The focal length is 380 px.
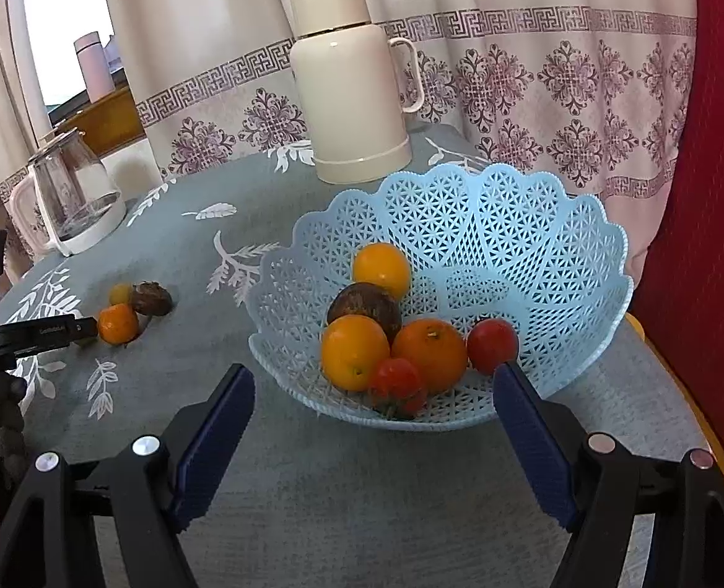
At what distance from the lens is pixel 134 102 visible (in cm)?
53.9

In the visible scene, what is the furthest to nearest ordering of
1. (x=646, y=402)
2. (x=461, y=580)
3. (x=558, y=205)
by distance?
(x=558, y=205) > (x=646, y=402) > (x=461, y=580)

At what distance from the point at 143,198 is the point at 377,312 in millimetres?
595

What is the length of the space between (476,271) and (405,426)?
6.36 inches

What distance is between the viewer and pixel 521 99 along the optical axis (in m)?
0.645

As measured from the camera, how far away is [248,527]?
14.9 centimetres

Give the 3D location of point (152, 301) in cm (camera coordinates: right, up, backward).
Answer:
(-18.3, -1.0, -29.7)

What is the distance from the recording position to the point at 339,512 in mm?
150

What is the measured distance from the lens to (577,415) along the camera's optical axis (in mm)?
154

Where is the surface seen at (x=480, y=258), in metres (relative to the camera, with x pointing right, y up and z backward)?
(0.086, 0.025, -0.266)

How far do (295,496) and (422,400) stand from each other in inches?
3.01

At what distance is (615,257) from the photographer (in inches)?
6.40

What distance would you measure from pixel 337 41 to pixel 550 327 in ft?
1.158

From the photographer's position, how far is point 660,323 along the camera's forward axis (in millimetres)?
844

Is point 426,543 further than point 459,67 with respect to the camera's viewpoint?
No

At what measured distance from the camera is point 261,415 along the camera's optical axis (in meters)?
0.209

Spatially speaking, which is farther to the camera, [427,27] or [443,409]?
[427,27]
